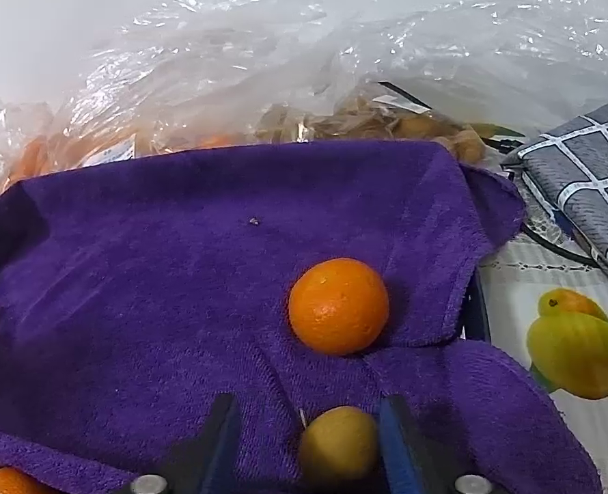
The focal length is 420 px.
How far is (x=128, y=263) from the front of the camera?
0.23 m

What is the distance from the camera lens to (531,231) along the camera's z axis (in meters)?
0.22

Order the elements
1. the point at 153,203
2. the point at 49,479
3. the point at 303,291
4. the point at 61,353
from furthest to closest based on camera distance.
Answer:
the point at 153,203 > the point at 61,353 > the point at 303,291 > the point at 49,479

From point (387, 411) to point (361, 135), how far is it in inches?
7.74

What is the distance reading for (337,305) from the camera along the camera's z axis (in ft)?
0.49

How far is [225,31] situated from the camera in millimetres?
283

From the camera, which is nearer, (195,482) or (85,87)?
(195,482)

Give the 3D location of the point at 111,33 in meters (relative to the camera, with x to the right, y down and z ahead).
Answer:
(-0.174, -0.199, 0.322)

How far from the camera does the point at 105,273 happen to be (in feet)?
0.75

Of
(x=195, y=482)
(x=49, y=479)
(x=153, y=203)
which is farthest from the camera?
(x=153, y=203)

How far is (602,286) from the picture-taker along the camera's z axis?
0.587 feet

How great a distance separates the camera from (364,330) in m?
0.15

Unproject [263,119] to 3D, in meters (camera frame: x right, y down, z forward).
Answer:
(-0.027, -0.084, 0.270)

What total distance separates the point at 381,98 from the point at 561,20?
5.29 inches

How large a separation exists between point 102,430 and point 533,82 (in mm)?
302

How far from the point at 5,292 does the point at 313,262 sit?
8.22 inches

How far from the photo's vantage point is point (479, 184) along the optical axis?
0.23 m

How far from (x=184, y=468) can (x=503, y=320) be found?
0.15 metres

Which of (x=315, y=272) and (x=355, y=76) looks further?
(x=355, y=76)

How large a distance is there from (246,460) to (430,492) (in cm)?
8.3

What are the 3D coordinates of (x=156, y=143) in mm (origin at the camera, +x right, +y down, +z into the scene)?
(-106, -77, 287)

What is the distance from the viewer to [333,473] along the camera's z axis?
110 millimetres

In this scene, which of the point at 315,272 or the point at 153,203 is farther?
the point at 153,203
